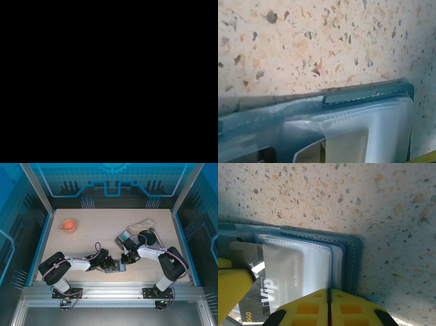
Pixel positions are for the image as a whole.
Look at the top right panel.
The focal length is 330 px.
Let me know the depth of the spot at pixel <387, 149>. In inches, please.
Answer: 5.4
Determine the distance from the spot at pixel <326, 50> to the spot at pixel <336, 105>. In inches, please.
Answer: 0.8
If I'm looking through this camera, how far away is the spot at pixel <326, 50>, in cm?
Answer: 11.2
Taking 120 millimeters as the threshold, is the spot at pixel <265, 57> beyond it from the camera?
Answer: No.
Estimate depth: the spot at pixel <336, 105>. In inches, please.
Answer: 4.6
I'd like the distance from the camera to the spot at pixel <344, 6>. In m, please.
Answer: 0.116
